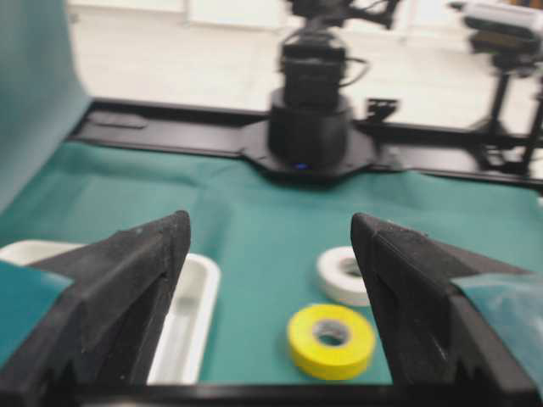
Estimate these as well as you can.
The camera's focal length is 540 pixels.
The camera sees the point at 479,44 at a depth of 24 inches.
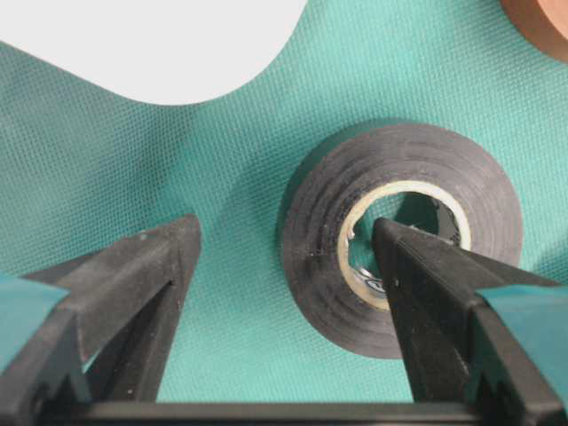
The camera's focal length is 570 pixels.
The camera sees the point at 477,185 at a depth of 6 inches.
